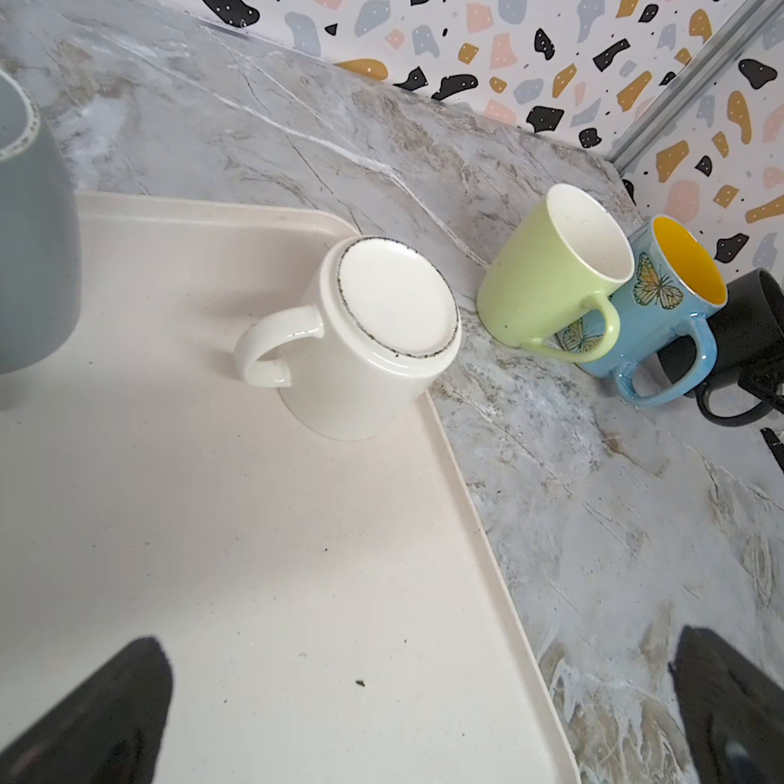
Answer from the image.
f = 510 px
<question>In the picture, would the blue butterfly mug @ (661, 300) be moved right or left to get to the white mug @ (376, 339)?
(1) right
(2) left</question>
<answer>2</answer>
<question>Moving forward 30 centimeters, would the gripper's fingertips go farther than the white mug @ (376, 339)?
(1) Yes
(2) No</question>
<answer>1</answer>
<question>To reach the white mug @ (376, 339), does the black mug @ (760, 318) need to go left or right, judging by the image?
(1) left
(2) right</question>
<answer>1</answer>
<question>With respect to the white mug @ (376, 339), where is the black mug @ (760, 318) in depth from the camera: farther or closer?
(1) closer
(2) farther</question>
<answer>2</answer>
